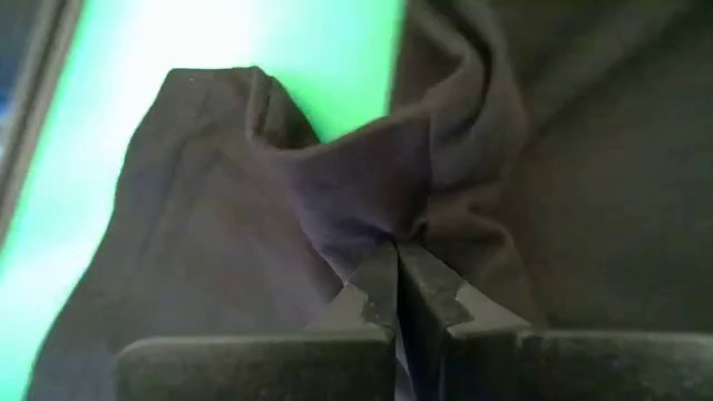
- farther object (the surface at 627,64 | the surface at 68,292): the surface at 68,292
- measured distance the surface at 627,64 to the surface at 140,214: 16.5 cm
- nearer the camera, the surface at 558,137 or the surface at 140,214: the surface at 558,137
